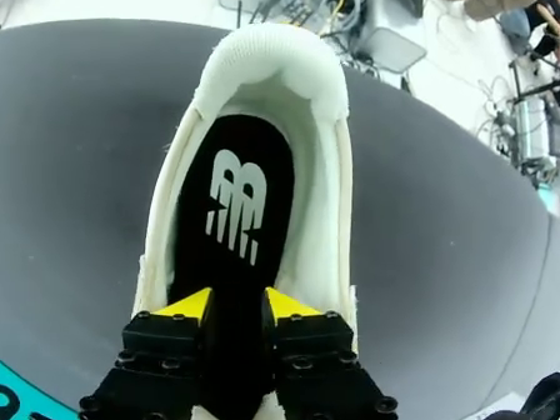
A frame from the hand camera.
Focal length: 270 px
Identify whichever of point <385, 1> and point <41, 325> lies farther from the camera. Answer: point <385, 1>
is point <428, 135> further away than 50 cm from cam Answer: no
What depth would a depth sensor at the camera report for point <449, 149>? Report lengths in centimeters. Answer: 21.2
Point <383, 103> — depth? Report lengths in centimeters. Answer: 19.6
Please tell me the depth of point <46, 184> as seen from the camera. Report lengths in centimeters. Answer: 14.9
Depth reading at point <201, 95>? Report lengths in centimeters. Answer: 8.7
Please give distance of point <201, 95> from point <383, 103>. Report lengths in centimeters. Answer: 16.6
